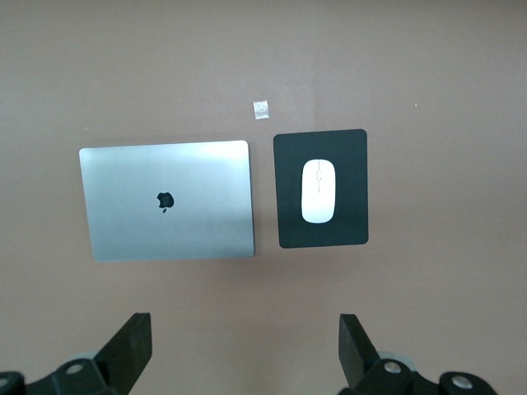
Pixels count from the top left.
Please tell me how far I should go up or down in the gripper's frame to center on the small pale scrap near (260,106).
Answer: You'd move 19.1 centimetres up.
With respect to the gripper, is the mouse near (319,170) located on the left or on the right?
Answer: My answer: right.
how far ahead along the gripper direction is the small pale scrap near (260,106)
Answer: About 40.5 centimetres, forward only.
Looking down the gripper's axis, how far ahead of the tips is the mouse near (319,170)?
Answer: About 41.0 centimetres along the axis.
